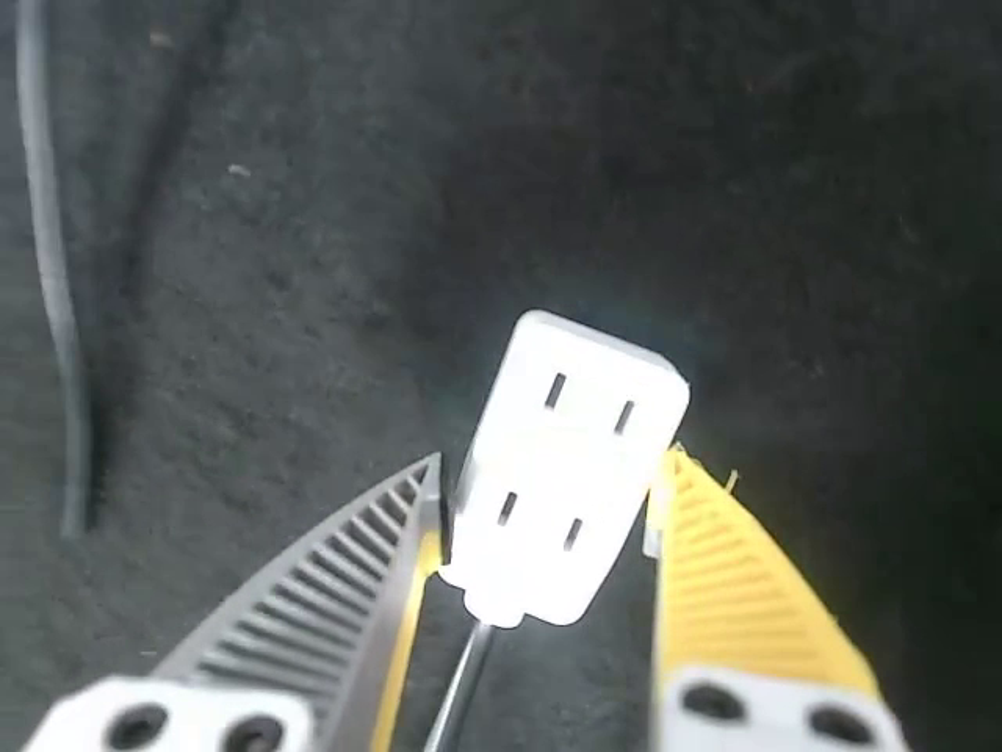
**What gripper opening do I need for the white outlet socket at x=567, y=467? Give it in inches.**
1.2 in

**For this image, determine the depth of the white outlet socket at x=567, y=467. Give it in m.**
0.121 m

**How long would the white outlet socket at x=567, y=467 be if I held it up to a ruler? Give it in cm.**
5.7 cm

